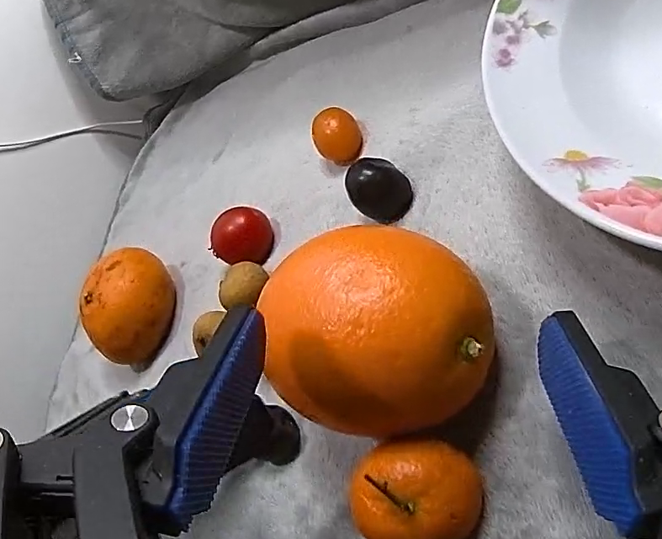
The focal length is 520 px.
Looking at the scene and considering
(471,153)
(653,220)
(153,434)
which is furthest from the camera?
(471,153)

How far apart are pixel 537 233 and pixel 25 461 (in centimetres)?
15.5

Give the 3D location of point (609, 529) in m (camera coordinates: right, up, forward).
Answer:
(0.068, -0.071, 0.108)

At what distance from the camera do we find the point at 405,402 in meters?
0.129

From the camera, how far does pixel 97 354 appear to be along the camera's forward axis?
1.237ft

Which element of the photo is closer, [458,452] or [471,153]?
[458,452]

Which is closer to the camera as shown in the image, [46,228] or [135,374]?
[135,374]

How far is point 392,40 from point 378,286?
0.189 metres

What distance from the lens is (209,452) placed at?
0.086m

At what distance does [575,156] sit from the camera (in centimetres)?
13.4

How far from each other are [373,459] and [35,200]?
434mm

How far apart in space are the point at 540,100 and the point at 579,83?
18mm

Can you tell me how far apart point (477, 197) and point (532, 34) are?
64 millimetres

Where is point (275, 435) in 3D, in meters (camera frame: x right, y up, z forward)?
(-0.023, -0.065, 0.196)

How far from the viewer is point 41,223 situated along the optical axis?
0.442 m

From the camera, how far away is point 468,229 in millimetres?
182

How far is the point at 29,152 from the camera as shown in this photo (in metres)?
0.429

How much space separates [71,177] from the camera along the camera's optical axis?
0.461 m

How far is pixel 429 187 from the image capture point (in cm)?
20.4

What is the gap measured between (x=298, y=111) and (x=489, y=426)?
0.224 metres

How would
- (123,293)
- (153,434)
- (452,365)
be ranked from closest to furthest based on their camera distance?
1. (153,434)
2. (452,365)
3. (123,293)

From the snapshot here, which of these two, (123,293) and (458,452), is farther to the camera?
(123,293)

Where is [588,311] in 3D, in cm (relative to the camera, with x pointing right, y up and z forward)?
(7.4, -1.4, 13.8)
